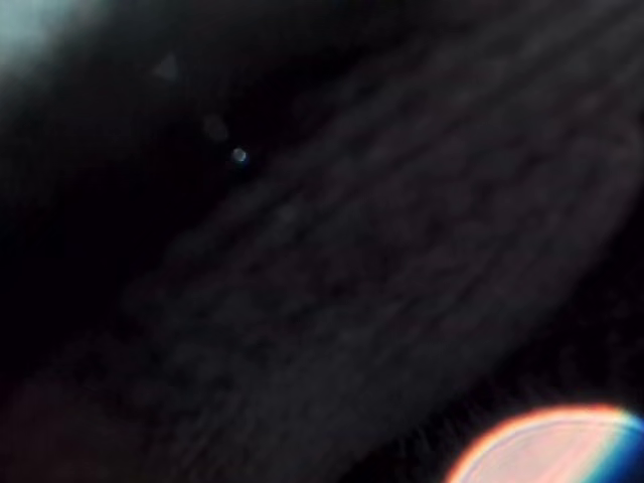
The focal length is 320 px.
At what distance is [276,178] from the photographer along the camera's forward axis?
6.3 centimetres

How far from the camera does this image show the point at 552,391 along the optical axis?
8.6cm

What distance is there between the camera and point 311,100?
5.8 centimetres

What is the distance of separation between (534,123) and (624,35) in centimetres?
2.1

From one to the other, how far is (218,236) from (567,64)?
88 mm

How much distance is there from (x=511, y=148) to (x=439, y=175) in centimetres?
1.7

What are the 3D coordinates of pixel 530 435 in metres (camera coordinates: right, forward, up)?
(0.066, 0.094, -0.053)

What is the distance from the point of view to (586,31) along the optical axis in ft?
0.20

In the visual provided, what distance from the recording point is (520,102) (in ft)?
0.21

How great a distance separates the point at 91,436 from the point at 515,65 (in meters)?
0.12

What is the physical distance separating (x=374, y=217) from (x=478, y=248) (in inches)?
1.31

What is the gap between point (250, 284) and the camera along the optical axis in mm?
78

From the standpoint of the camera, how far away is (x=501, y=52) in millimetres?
60

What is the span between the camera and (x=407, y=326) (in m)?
0.08

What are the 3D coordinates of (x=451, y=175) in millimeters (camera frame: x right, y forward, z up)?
(30, 68, 17)

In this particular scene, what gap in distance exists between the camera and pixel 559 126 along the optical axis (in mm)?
76

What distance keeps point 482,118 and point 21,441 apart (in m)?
0.12

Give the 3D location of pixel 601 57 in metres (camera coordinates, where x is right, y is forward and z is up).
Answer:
(0.064, 0.068, 0.043)
